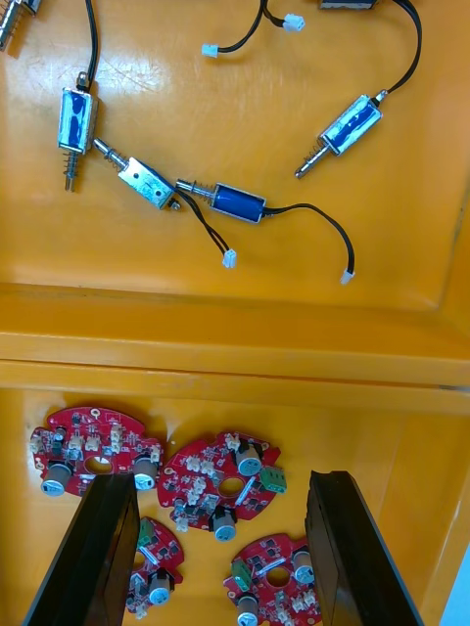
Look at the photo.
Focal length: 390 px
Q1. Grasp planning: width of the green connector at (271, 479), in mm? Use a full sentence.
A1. The physical width of the green connector at (271, 479) comes out to 18 millimetres.

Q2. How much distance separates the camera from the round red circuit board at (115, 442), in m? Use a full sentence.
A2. From the lens, the round red circuit board at (115, 442) is about 0.258 metres away.

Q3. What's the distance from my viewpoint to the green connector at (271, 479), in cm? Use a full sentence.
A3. Along the camera's viewing axis, the green connector at (271, 479) is 27.2 centimetres out.

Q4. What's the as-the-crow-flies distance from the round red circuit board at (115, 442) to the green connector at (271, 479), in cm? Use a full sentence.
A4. A string stretched from the round red circuit board at (115, 442) to the green connector at (271, 479) would measure 11.3 centimetres.

